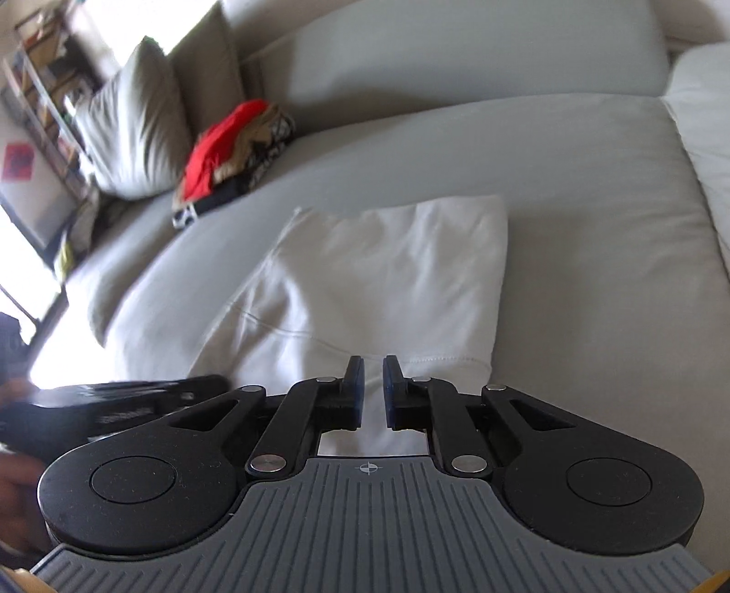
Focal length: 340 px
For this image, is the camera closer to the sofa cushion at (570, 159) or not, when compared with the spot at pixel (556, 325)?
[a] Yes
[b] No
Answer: [b]
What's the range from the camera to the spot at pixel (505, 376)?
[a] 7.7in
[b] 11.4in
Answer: [a]
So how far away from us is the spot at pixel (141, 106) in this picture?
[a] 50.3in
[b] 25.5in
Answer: [b]
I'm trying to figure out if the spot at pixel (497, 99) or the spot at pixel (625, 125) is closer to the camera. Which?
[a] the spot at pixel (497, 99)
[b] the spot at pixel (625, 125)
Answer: [b]
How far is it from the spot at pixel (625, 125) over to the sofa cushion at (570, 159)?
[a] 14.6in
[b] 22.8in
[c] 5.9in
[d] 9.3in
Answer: [c]
